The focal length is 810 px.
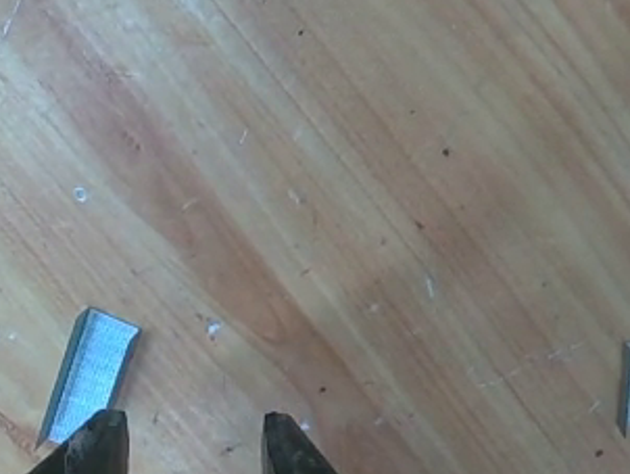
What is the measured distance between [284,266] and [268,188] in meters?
0.016

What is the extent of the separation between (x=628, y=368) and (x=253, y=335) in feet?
0.250

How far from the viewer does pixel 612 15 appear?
0.156 m

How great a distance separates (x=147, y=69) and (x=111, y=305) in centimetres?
5.0

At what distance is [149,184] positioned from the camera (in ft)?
0.548

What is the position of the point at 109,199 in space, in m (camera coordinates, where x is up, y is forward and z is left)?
(0.008, 0.168, 0.043)

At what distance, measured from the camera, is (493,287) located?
16.7cm

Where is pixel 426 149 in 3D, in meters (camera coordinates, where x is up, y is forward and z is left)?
(0.016, 0.162, -0.021)

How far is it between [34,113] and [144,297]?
0.146ft

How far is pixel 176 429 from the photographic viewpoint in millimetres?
178

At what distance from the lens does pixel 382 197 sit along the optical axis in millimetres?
165

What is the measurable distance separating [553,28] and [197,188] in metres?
0.073

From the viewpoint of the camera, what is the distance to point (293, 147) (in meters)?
0.164

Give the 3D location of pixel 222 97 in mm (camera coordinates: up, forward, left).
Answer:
(27, 163, 19)

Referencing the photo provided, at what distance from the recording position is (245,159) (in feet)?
0.541

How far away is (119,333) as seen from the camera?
0.564 feet

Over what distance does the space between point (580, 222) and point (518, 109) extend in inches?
0.98

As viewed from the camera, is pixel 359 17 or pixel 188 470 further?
pixel 188 470

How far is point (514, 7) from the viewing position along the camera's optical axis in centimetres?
15.6

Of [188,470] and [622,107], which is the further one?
[188,470]
